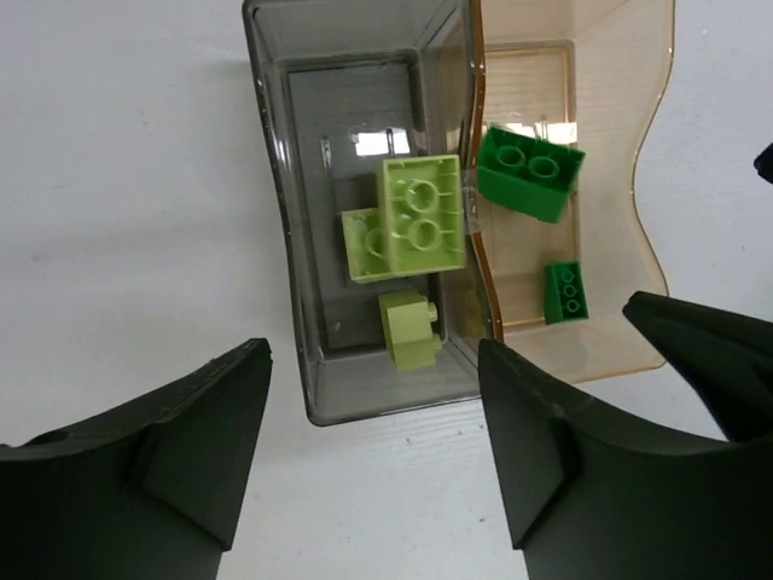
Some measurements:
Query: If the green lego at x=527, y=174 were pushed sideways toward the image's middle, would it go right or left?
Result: left
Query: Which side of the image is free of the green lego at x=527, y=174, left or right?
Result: left
